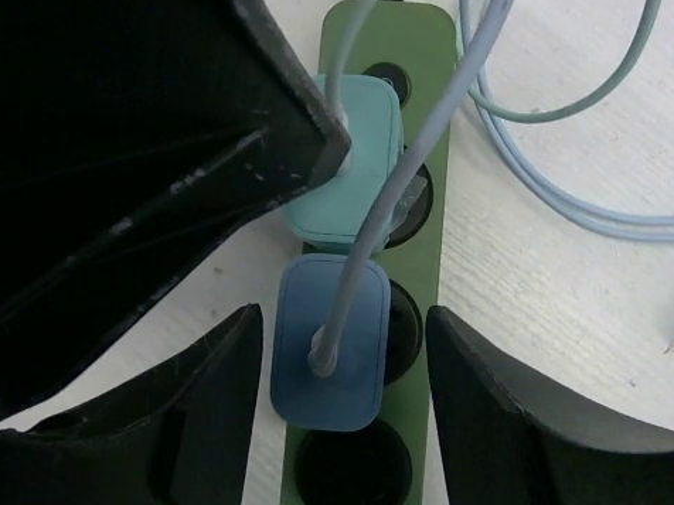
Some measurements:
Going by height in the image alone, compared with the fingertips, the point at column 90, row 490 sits lower.
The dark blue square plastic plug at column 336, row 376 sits 2 centimeters from the gripper's fingertips.
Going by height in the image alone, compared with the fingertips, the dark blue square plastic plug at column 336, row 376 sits lower.
